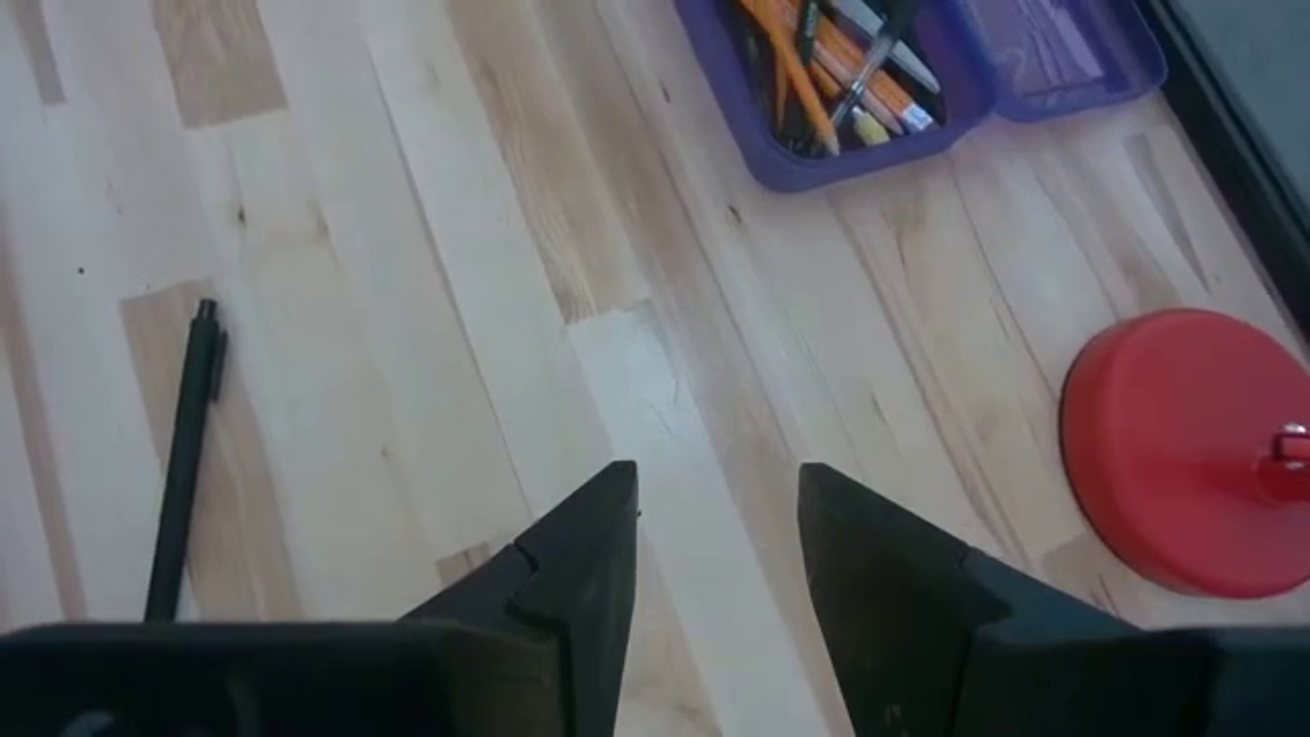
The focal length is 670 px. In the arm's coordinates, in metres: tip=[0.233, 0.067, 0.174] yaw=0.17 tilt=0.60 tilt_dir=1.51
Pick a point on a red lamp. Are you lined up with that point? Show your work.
Red lamp: at (1184, 451)
Where the gripper would land if lowered straight down: (610, 508)
Offset right in the picture ≈ 0.279 m
Offset up in the picture ≈ 0.028 m
Picture right, in the arm's axes = (cos(yaw), sin(yaw)) = (cos(0.17), sin(0.17)) = (0.986, 0.169)
Picture up, in the arm's axes = (-sin(yaw), cos(yaw)) = (-0.169, 0.986)
Move = offset right × picture right + offset up × picture up = 0.279 × (0.986, 0.169) + 0.028 × (-0.169, 0.986) = (0.270, 0.075) m
New position = tip + move = (0.233, 0.067) + (0.270, 0.075) = (0.503, 0.142) m
Distance to move = √(0.270² + 0.075²) = 0.280 m
Lined up (within 0.02 m)? 0.280 ≥ 0.02, so no
